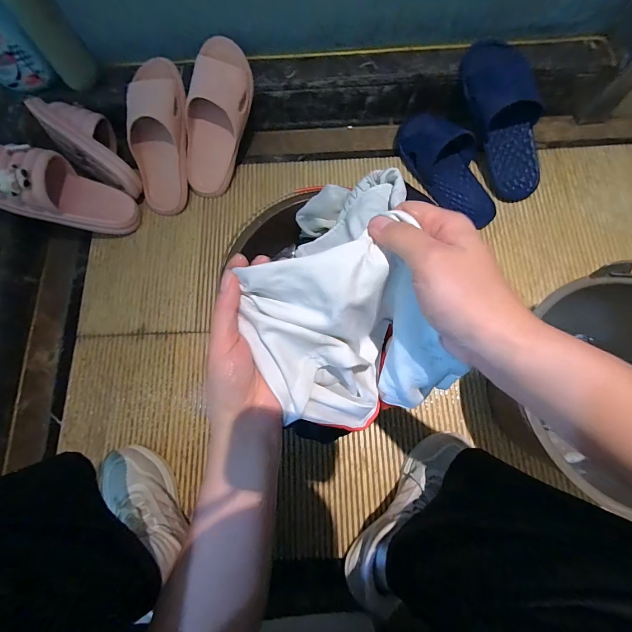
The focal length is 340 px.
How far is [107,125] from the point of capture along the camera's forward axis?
65.6 centimetres

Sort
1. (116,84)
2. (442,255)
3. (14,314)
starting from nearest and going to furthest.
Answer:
(442,255) → (14,314) → (116,84)

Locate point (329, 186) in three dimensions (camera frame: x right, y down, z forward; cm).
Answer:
(1.7, -16.2, 42.4)

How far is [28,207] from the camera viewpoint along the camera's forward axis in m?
0.557

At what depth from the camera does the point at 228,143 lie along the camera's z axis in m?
0.622

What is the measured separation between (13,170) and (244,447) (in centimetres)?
59.9

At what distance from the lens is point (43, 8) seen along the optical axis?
0.541 m

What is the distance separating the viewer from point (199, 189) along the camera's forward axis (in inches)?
25.41

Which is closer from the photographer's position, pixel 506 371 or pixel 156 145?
pixel 506 371

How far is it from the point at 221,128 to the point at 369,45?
1.050ft

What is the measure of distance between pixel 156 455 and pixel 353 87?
2.421 feet

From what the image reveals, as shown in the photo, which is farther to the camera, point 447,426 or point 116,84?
point 116,84

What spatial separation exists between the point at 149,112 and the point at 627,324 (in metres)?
0.837

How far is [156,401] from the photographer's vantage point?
1.834ft

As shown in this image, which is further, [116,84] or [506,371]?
[116,84]

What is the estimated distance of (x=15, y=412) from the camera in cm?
56.2

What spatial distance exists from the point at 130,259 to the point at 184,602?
0.558m

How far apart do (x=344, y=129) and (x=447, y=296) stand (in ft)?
2.209

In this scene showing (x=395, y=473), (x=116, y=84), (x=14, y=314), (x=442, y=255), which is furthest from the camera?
(x=116, y=84)

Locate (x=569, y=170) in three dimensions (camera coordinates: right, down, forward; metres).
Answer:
(0.493, -0.283, 0.655)

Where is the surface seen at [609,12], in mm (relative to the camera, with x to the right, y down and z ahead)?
(481, -498, 552)

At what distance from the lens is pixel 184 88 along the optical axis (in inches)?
23.88

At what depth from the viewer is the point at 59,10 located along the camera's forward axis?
55.1cm
